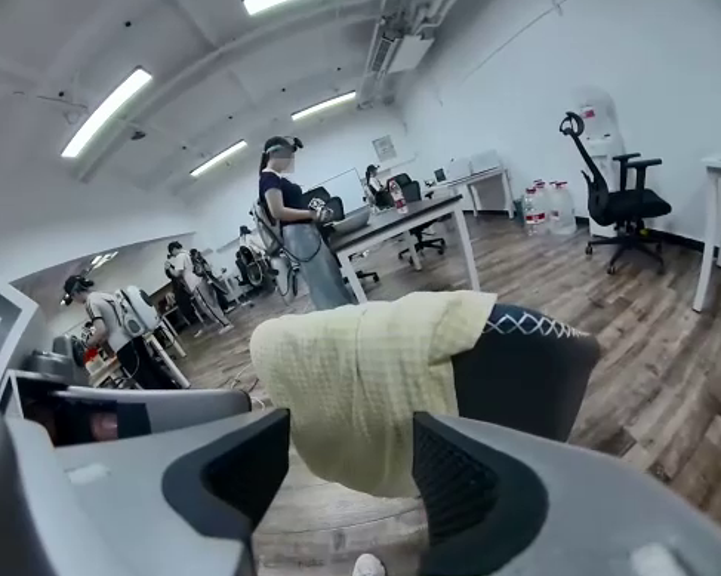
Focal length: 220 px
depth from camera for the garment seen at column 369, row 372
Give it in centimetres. 14.0
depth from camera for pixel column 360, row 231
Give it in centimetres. 130.8
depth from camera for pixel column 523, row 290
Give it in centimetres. 134.2
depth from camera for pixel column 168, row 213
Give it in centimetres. 378.7
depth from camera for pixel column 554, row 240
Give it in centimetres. 174.3
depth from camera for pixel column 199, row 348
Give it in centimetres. 301.0
